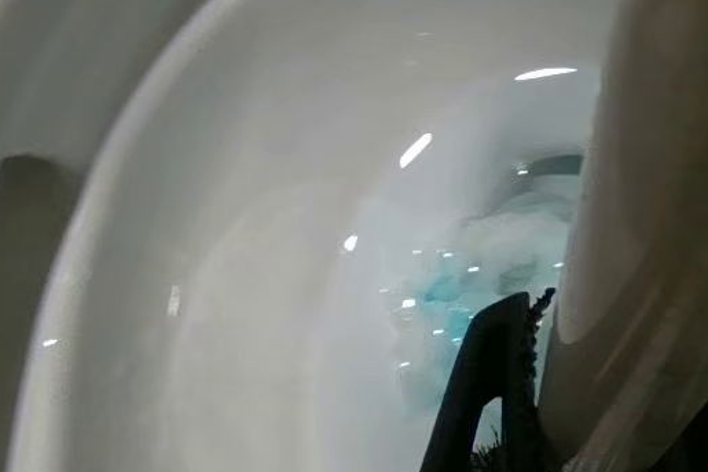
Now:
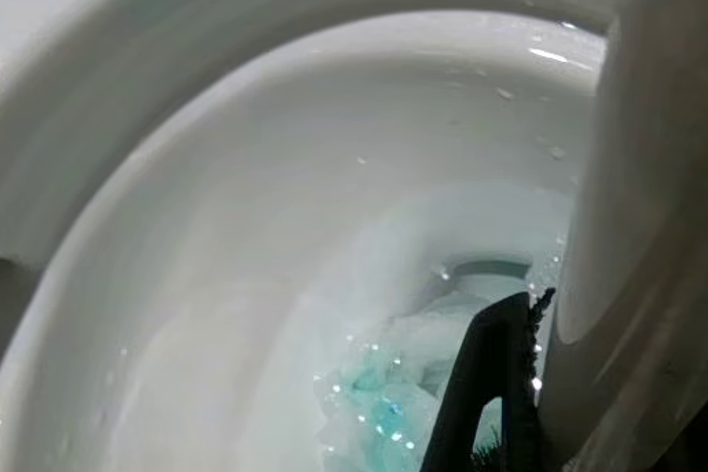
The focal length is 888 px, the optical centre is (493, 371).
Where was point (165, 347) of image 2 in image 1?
[223, 259]
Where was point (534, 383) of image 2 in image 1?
on the gripper
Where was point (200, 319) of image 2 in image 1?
[259, 227]
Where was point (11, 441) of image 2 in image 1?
[66, 362]
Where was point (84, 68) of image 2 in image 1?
out of view
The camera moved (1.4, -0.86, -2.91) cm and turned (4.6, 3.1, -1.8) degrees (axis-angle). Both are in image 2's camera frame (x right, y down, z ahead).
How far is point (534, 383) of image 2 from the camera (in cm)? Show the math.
Same point in image 1: it moves with the camera, so can't triangulate
Depth by eye ≈ 10.8 cm
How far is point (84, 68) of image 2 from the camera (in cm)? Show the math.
Same point in image 1: out of view, so can't triangulate
Depth by eye ≈ 23.0 cm
